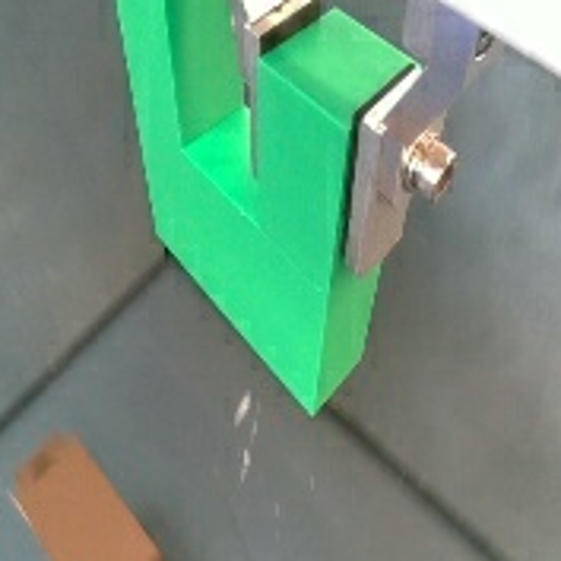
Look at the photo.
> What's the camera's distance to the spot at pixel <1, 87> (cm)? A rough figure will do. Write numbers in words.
Thirty-four centimetres
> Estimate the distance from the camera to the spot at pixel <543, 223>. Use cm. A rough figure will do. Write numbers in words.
Twenty-eight centimetres
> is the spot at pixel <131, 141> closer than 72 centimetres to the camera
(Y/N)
Y
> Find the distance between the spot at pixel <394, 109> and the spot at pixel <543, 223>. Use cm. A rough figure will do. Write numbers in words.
Twenty centimetres
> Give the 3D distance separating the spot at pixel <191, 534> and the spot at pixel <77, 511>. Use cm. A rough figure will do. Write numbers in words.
Eleven centimetres
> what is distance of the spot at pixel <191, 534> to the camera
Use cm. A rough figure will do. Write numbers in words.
Thirty centimetres
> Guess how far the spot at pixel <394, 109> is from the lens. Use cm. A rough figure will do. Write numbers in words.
Eleven centimetres
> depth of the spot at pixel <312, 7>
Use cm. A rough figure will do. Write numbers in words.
Fourteen centimetres
